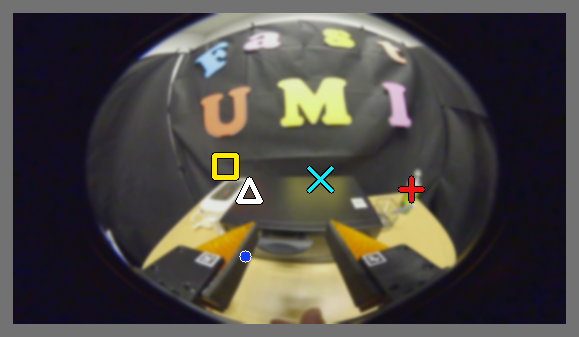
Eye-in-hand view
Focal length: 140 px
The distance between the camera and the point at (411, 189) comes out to 35.7cm.
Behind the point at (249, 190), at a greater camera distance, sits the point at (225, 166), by 33.3cm.
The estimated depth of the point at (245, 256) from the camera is 9.0cm.
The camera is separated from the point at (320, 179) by 40.3cm.
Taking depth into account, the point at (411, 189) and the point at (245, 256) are 53.6cm apart.
